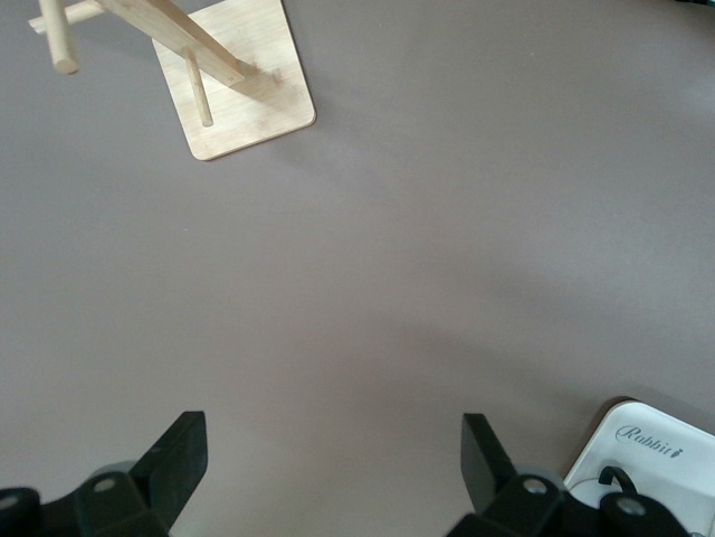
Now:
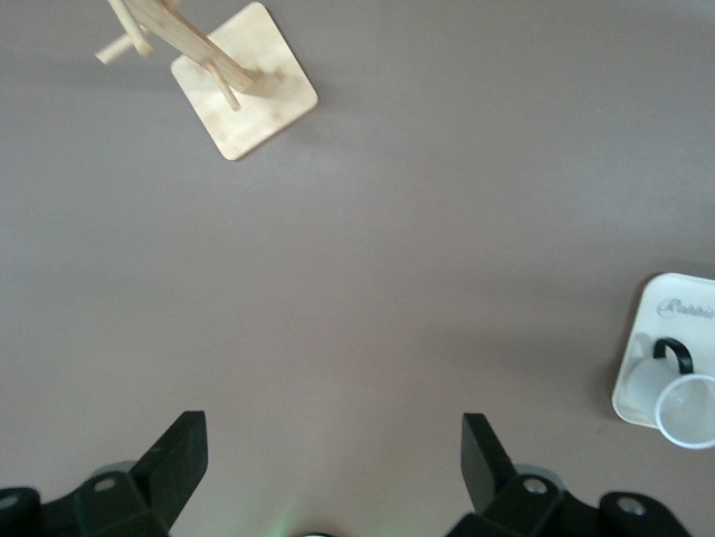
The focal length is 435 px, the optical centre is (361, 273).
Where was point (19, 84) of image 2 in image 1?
out of view
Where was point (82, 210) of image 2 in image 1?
[11, 169]
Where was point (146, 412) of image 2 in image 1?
[45, 409]
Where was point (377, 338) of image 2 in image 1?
[318, 392]
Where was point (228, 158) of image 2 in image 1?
[197, 157]
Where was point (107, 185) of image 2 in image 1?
[48, 148]
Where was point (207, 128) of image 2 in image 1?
[179, 115]
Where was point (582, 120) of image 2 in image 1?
[596, 219]
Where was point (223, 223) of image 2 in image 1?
[176, 227]
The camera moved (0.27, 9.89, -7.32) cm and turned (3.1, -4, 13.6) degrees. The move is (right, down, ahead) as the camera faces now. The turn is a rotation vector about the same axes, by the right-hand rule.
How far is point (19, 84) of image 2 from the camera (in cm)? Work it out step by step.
Match in image 1: out of view, so can't triangulate
Estimated depth: about 65.2 cm
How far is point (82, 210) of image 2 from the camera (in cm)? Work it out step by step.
Match in image 1: (11, 169)
Lens distortion: small
Without the rotation = (11, 169) rotated by (-3.1, 4, -13.6) degrees = (49, 275)
Disparity in y = 275 - 210 = 65 px
Pixels from centre = 275 - 273 = 2 px
Depth = (focal length * move down - pixels from centre * move ahead) / disparity = (435 * 9.89 - 2 * (-7.32)) / 65 = (4302.15 - (-14.64)) / 65 = 4316.79 / 65 = 66.4 cm
